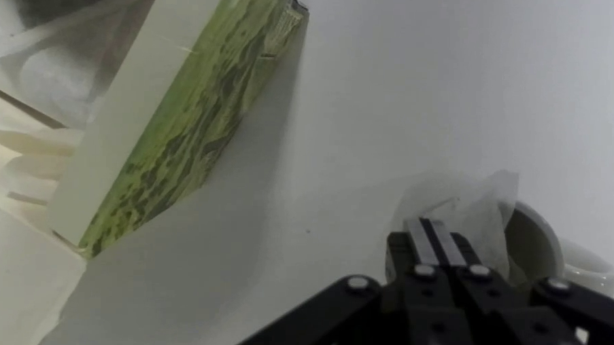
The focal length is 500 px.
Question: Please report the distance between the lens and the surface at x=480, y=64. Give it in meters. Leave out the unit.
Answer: 0.281

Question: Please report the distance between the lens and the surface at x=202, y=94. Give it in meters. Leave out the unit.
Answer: 0.202

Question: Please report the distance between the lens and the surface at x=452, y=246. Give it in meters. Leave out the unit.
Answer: 0.145

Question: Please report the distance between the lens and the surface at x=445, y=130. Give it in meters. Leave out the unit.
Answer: 0.293

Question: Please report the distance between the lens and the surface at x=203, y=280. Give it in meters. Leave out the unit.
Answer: 0.343

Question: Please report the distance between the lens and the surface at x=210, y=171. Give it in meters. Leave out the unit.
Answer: 0.322

